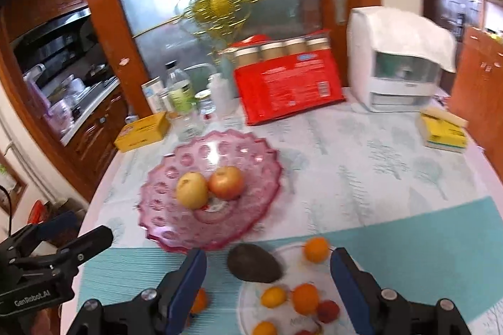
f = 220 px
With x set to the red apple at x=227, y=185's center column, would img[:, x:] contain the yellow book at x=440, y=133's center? yes
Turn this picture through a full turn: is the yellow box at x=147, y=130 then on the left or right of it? left
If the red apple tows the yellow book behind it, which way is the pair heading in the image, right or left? left
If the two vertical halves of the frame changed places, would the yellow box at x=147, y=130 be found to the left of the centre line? no
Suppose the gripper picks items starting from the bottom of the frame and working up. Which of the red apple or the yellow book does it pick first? the red apple
